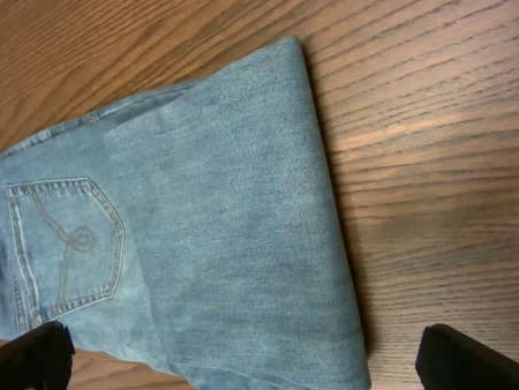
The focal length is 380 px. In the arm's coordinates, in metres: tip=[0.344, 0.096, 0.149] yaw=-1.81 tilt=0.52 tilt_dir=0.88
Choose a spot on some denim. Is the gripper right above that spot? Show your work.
Denim: at (149, 218)
Where the gripper would land: (363, 214)
Gap right in the image ≈ -0.158 m
Gap up in the image ≈ -0.017 m
Image right, in the arm's axes = (cos(yaw), sin(yaw)) = (cos(-1.81), sin(-1.81)) = (-0.237, -0.972)
Image up, in the arm's axes = (-sin(yaw), cos(yaw)) = (0.972, -0.237)
Move = gap right × image right + gap up × image up = -0.158 × (-0.237, -0.972) + (-0.017) × (0.972, -0.237) = (0.021, 0.158) m
Target = tip + move = (0.344, 0.096) + (0.021, 0.158) = (0.365, 0.254) m
Length of the move = √(0.021² + 0.158²) = 0.159 m
Lined up (within 0.02 m)? 0.159 ≥ 0.02, so no
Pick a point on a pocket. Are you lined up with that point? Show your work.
Pocket: at (67, 224)
Where the gripper would land: (363, 214)
Gap right in the image ≈ -0.270 m
Gap up in the image ≈ -0.037 m
Image right, in the arm's axes = (cos(yaw), sin(yaw)) = (cos(-1.81), sin(-1.81)) = (-0.237, -0.972)
Image up, in the arm's axes = (-sin(yaw), cos(yaw)) = (0.972, -0.237)
Move = gap right × image right + gap up × image up = -0.270 × (-0.237, -0.972) + (-0.037) × (0.972, -0.237) = (0.028, 0.271) m
Target = tip + move = (0.344, 0.096) + (0.028, 0.271) = (0.372, 0.367) m
Length of the move = √(0.028² + 0.271²) = 0.272 m
Lined up (within 0.02 m)? 0.272 ≥ 0.02, so no
